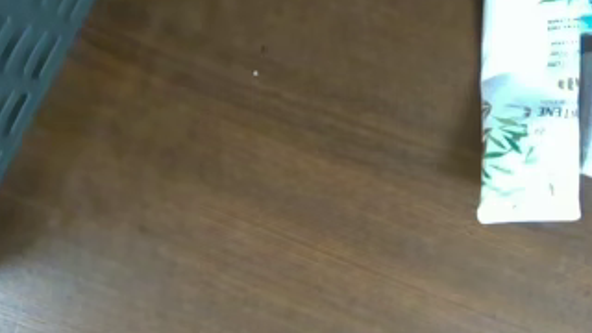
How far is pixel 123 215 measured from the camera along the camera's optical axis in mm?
384

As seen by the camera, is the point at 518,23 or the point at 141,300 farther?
the point at 141,300

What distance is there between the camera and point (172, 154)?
382 mm

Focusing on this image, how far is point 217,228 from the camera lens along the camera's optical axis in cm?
38.2

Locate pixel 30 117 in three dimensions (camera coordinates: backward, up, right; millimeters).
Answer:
(-380, 30, -165)

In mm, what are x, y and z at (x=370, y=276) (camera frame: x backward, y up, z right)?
(-378, -70, 48)

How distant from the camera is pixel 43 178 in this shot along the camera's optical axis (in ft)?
1.27

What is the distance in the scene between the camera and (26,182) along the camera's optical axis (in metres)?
0.39

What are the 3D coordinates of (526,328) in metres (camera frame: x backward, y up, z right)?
(-0.374, -0.103, 0.147)

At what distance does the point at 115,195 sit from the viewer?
1.261 feet

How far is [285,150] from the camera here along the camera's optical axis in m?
0.38

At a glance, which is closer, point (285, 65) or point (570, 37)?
point (570, 37)

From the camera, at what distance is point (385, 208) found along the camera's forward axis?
37.6cm

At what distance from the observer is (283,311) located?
1.251 ft

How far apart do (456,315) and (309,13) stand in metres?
0.21

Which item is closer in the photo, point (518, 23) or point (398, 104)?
point (518, 23)

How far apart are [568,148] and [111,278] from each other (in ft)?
0.95

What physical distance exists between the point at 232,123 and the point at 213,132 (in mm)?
13

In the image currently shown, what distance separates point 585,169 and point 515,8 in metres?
0.10

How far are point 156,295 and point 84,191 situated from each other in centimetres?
8.0

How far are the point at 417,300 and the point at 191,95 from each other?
19.2 cm
